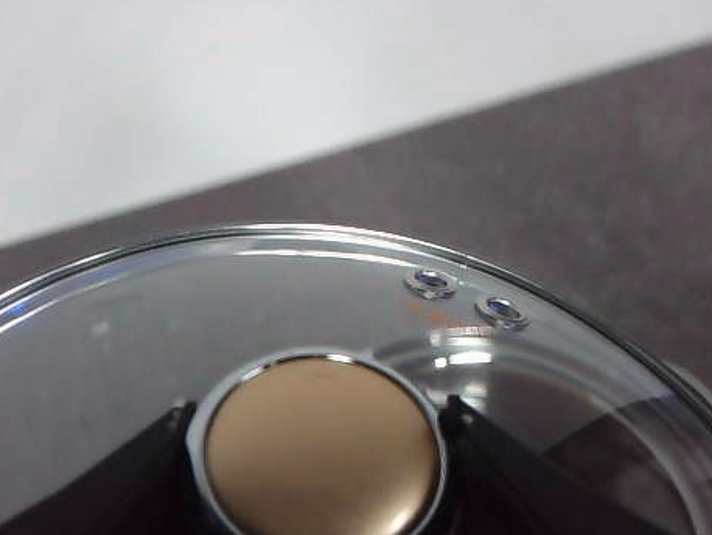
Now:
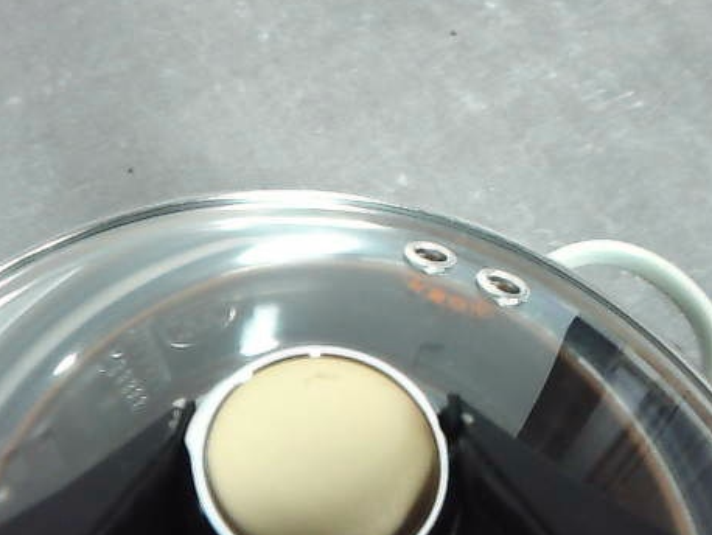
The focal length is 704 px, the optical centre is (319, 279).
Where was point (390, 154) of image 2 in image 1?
hidden
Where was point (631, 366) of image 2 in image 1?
[642, 405]
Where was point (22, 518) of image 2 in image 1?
on the gripper
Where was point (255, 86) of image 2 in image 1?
hidden
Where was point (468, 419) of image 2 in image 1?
on the gripper
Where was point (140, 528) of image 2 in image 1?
on the gripper
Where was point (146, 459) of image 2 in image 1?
on the gripper
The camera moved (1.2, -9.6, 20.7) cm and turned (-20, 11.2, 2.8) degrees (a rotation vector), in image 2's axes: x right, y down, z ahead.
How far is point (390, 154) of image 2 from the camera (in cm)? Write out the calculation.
Match in image 1: hidden, so can't triangulate
Depth ≈ 41.7 cm
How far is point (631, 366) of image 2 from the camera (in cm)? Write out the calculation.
Match in image 1: (642, 405)
Lens distortion: small
With the camera's turn undone = (642, 405) rotated by (20, -11.2, -2.8) degrees = (486, 144)
Parallax in y = 144 − 366 = -222 px
Pixels from centre = 144 − 279 = -135 px
Depth = (focal length × move down − pixels from centre × move ahead) / parallax = (704 × (-9.6) − (-135) × 20.7) / (-222) = (-6758.4 − (-2794.5)) / (-222) = -3963.9 / (-222) = 17.9 cm
